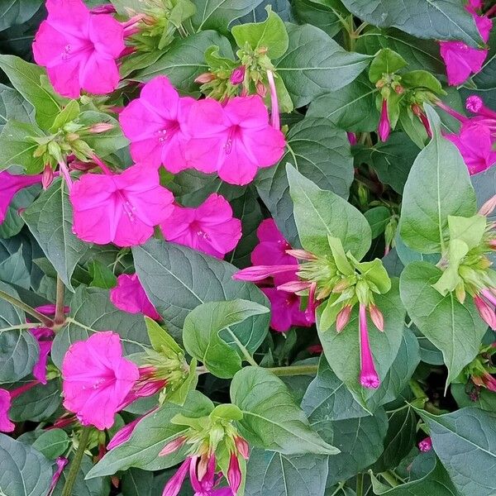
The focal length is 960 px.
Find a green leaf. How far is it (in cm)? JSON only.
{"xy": [434, 193], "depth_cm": 32.8}
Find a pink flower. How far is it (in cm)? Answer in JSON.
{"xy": [120, 206], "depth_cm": 36.6}
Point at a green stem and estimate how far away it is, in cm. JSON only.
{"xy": [59, 304], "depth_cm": 41.1}
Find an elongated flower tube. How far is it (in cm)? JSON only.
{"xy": [366, 354], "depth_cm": 32.6}
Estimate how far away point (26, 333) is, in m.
0.416
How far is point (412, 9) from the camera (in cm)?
37.6
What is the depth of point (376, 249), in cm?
44.7
